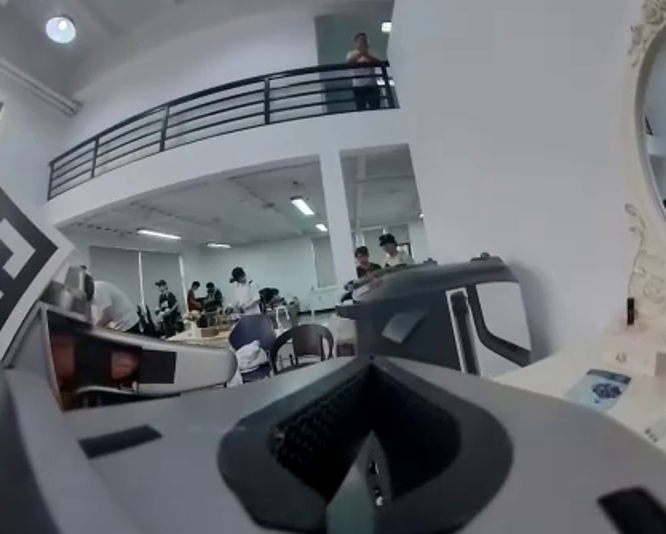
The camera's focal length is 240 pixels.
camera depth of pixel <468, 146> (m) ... 1.12
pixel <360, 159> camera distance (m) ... 2.82
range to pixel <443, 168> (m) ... 1.55
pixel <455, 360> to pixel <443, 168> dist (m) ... 1.39
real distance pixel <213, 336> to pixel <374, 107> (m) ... 3.73
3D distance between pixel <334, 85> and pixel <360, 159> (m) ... 1.02
